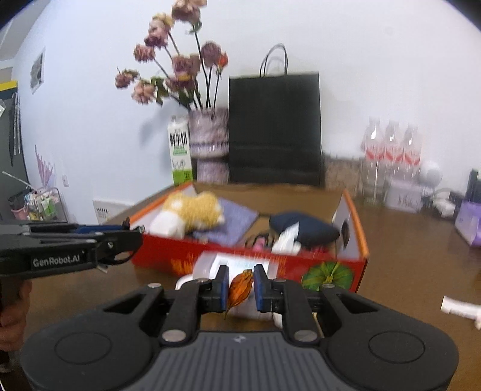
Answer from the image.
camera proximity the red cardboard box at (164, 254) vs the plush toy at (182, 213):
The red cardboard box
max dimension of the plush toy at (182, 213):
113 millimeters
